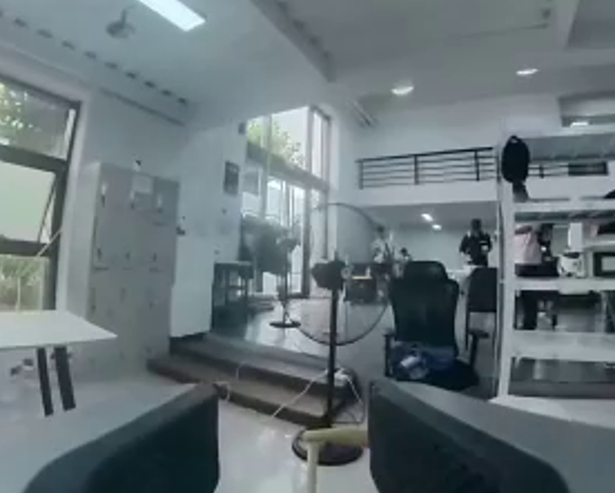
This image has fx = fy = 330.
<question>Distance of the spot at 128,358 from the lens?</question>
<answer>The depth is 2.87 m.</answer>
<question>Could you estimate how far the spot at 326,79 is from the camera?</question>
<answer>2.84 m from the camera.</answer>
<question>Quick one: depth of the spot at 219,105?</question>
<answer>About 3.61 m.</answer>
